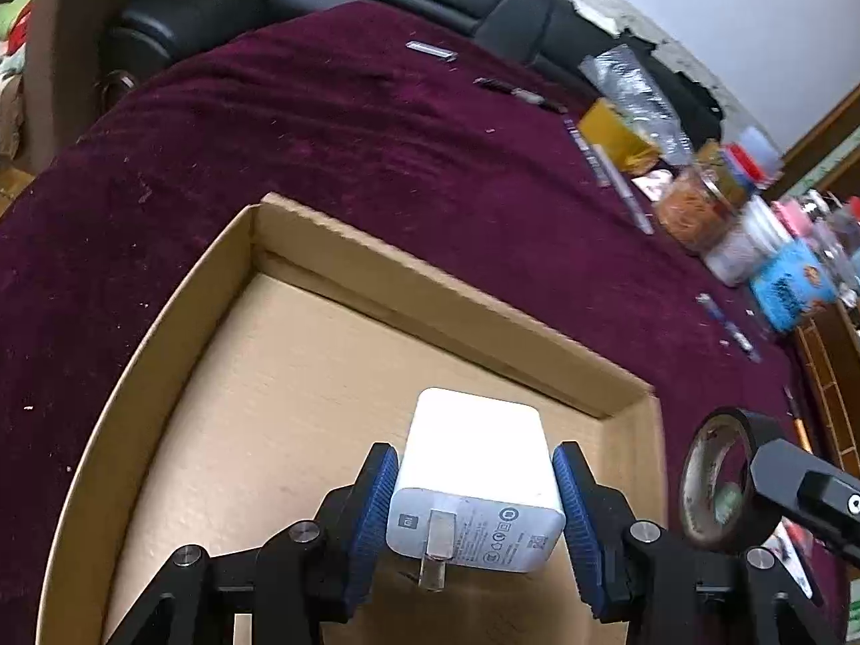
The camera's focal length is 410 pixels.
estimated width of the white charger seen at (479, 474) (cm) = 4.1
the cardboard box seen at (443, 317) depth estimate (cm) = 16.7
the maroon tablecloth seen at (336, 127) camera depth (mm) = 226
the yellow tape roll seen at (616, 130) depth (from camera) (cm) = 41.3
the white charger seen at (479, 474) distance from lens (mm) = 101
